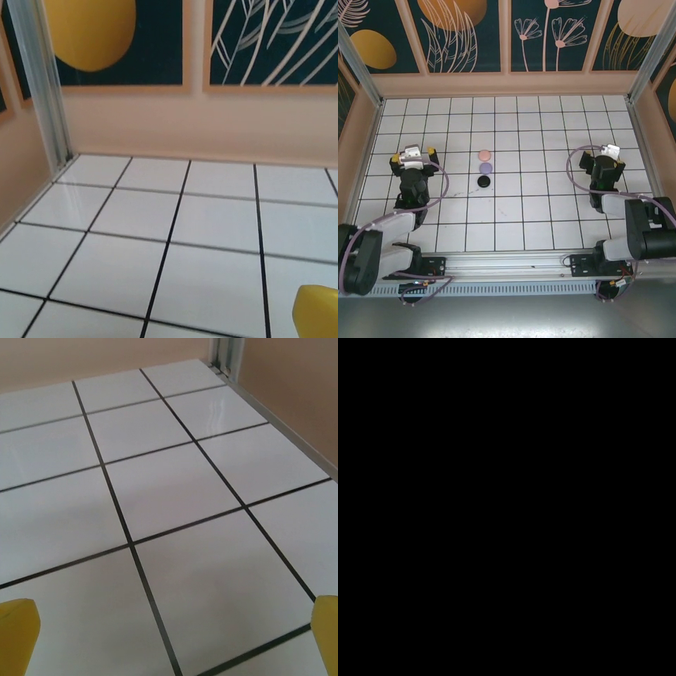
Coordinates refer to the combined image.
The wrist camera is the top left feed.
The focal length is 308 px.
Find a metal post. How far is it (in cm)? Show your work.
Pixel: (45, 85)
Edges: (29, 88), (58, 80)
Size in the image = √((58 - 29)² + (88 - 80)²) = 30 px
True size ≈ 5.2 cm
Depth = focal length × true size / size in the image = 308 × 5.2 / 30 = 53.4 cm
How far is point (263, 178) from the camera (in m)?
0.443
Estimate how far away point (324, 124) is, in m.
0.452
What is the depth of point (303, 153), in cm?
48.3
